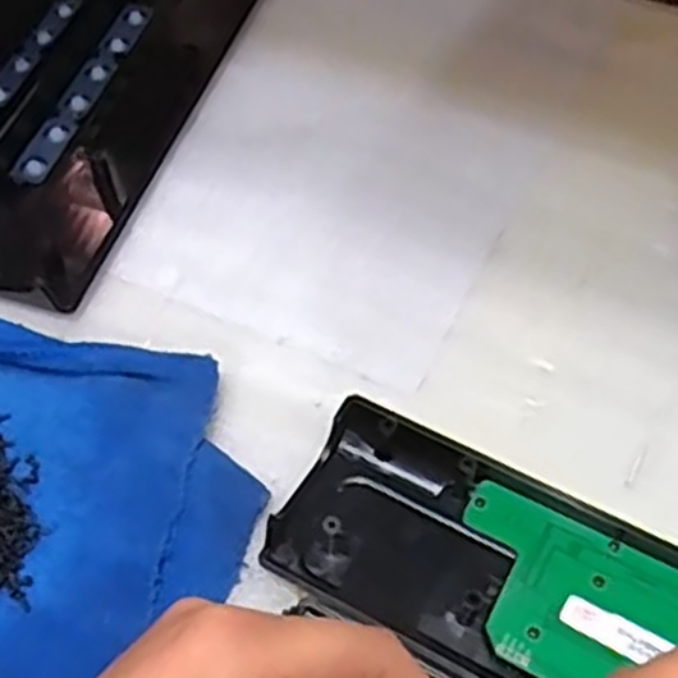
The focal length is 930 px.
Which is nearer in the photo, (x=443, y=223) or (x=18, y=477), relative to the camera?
(x=18, y=477)

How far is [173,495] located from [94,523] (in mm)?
30

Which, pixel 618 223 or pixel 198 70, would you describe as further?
pixel 198 70

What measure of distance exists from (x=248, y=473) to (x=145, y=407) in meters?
0.046

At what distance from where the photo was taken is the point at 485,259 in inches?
15.53

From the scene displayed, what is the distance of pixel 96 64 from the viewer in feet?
1.484

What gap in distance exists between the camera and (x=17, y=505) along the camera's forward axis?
1.066 feet

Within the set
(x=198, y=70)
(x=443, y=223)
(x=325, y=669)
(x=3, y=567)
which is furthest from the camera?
(x=198, y=70)

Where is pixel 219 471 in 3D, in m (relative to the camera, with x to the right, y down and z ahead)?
(-0.043, 0.047, 0.329)

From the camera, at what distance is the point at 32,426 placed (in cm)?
34.4

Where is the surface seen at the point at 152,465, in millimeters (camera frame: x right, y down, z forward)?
(-66, 45, 327)

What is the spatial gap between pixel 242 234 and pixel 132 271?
0.161 feet

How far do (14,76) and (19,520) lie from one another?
9.03 inches

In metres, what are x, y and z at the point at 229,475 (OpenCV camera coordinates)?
(-0.039, 0.049, 0.329)

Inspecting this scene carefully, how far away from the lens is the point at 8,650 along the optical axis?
0.971 feet

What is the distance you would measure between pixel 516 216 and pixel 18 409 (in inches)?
8.66

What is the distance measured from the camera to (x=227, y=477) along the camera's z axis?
12.95 inches

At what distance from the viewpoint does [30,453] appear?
0.338 metres

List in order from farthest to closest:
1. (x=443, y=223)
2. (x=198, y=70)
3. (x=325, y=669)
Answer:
1. (x=198, y=70)
2. (x=443, y=223)
3. (x=325, y=669)

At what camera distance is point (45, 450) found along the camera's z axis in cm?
33.9

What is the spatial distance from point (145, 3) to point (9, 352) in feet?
0.726

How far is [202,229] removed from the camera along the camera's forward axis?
399 mm

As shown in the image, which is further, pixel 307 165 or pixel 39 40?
pixel 39 40
